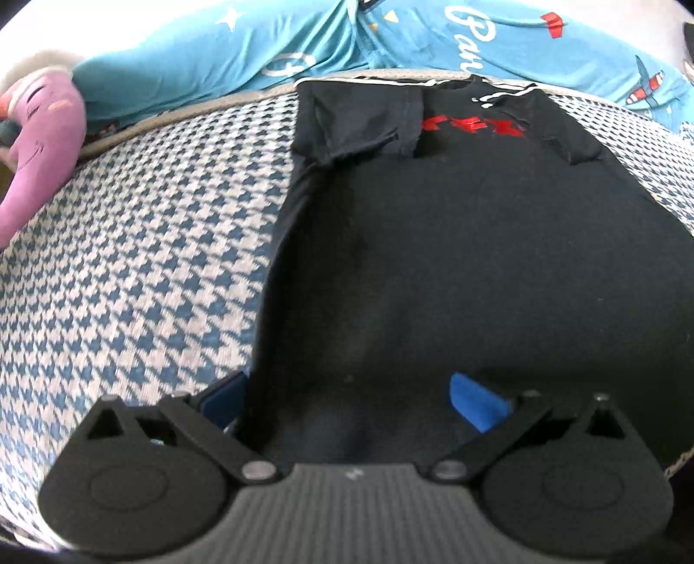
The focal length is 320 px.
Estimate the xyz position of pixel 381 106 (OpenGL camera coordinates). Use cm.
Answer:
(2.8, 20.0, -29.3)

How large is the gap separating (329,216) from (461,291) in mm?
102

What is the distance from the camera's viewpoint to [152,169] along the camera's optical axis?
29.2cm

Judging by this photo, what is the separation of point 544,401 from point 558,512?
50 millimetres

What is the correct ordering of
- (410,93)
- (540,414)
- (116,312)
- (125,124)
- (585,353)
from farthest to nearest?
(125,124) → (410,93) → (116,312) → (585,353) → (540,414)

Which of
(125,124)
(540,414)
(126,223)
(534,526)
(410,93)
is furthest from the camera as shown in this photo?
(125,124)

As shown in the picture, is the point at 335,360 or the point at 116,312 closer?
the point at 335,360

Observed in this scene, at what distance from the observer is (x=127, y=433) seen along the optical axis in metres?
0.065

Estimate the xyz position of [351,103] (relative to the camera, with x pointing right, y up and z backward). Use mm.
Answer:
(-3, 210, -302)

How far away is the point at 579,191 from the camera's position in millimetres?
235

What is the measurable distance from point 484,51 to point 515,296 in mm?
447

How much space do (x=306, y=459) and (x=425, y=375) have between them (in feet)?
0.228

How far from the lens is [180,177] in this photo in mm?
277

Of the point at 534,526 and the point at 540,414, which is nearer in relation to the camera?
the point at 534,526

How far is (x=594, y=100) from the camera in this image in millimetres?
393

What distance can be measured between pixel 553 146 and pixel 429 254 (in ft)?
0.747

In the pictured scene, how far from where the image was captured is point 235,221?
23.1 centimetres

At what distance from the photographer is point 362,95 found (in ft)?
1.004

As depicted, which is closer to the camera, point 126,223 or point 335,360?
point 335,360

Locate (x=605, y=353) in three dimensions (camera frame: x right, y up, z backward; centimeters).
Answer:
(15.1, -3.3, -15.0)

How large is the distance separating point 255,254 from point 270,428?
0.117m

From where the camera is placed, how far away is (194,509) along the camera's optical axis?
46mm

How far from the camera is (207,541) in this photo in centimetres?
3.9
